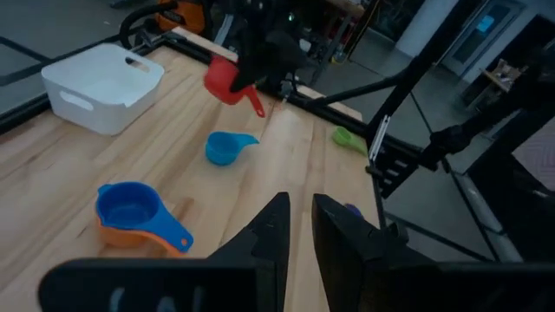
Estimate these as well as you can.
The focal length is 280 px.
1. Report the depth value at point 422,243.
It's 2.11 meters away.
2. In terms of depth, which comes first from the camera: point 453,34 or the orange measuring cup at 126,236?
Pretty sure it's the orange measuring cup at 126,236.
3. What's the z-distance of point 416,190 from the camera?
Close to 2.64 meters.
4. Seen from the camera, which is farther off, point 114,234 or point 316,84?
Farther: point 316,84
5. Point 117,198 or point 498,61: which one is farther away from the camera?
It's point 498,61.
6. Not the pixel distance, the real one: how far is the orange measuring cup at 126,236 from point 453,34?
Just about 0.86 meters.
